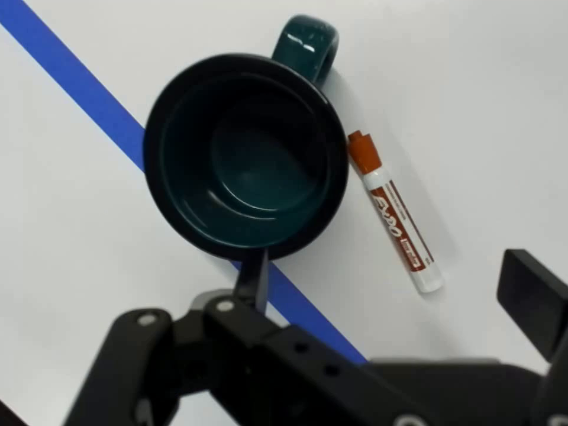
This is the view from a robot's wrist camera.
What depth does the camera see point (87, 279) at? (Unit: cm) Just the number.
34.1
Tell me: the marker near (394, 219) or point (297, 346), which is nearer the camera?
point (297, 346)
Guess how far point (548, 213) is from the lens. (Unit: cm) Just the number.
28.3
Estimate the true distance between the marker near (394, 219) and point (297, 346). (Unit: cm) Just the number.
21.0
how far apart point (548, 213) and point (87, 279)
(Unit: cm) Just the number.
33.6
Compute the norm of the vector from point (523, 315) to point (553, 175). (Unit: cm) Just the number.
17.8
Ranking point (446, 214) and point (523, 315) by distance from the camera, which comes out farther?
point (446, 214)
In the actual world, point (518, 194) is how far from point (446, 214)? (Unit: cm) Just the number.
4.7
